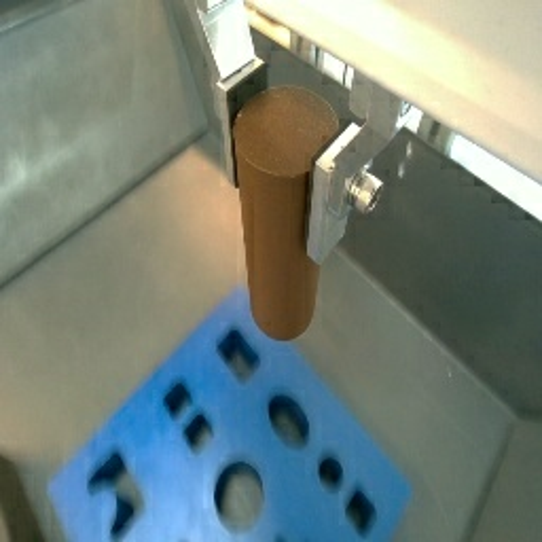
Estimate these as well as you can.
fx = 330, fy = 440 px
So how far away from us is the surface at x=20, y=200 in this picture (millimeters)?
437 millimeters

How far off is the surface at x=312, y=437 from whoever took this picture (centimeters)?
30.9 centimeters

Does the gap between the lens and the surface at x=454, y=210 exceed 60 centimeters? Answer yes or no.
no

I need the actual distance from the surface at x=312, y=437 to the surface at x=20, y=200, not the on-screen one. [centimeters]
43.6 centimeters

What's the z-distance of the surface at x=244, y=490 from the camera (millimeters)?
318 millimeters

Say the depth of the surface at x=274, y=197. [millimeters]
121 millimeters

